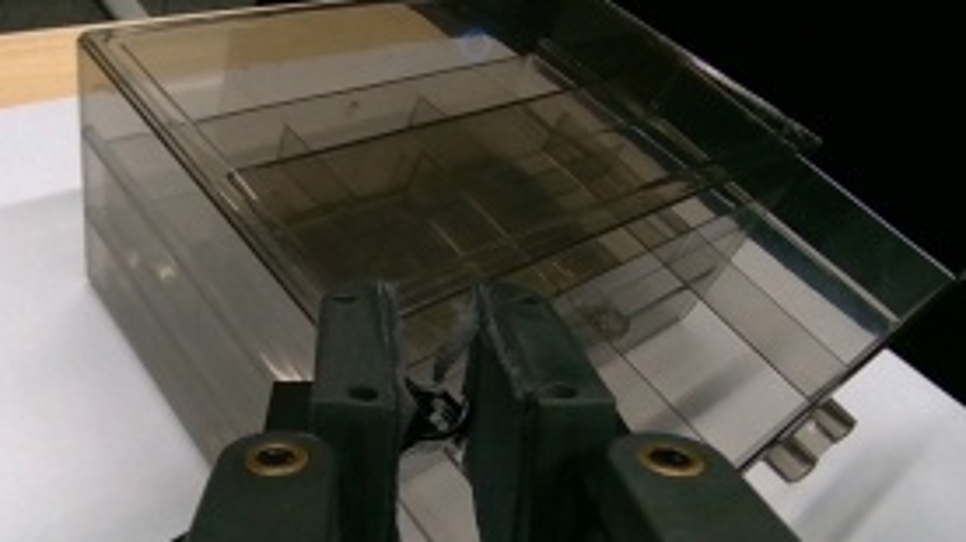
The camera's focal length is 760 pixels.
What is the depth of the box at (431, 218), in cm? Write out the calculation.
Physical size ≈ 28.2 cm
Opposite edges: (85, 212), (890, 228)
Size in pixels = √((890 - 85)² + (228 - 212)²) = 805 px
Depth = focal length · physical size / size in pixels = 760 · 28.2 / 805 = 26.6 cm
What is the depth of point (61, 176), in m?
0.32
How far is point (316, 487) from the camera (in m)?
0.07
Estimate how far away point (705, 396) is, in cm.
33.1
